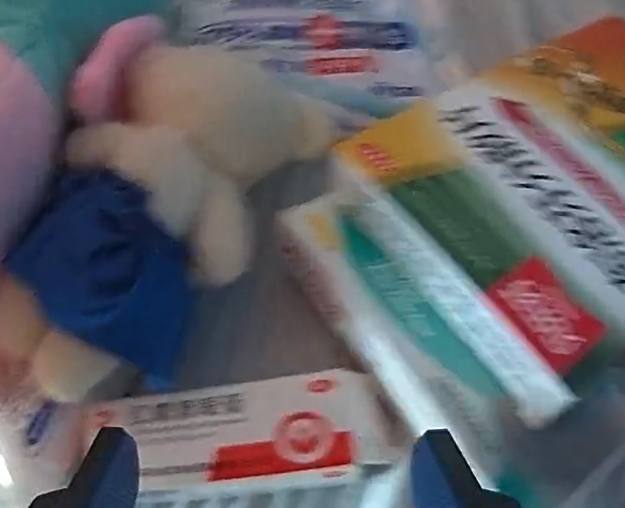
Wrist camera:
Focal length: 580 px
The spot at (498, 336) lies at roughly 12 cm from the camera.
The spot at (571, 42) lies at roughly 17 cm from the camera.
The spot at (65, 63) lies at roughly 15 cm from the camera.
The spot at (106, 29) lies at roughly 16 cm from the camera.
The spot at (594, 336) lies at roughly 12 cm from the camera.
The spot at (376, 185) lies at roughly 14 cm from the camera.
